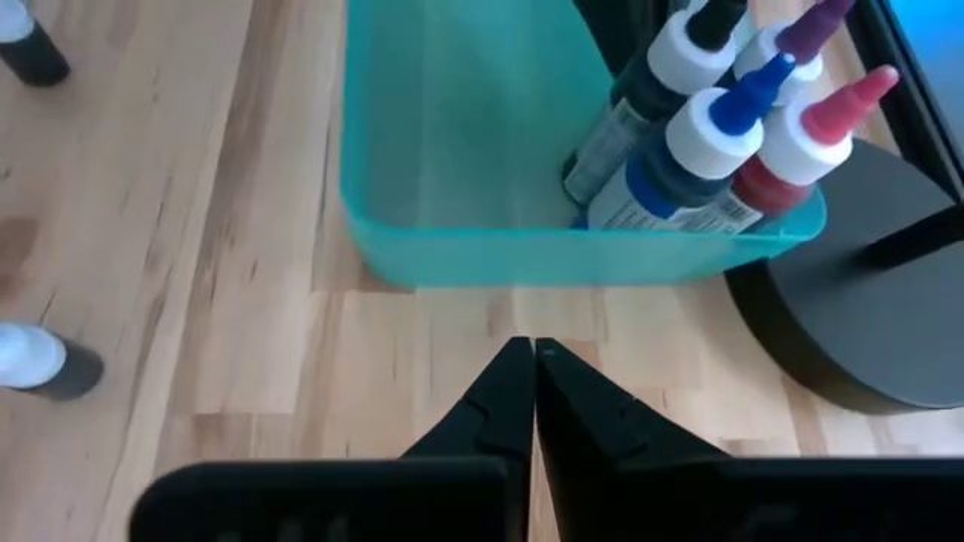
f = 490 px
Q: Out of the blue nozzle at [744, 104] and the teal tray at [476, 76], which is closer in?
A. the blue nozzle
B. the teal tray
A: A
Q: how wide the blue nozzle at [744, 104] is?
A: 12 mm
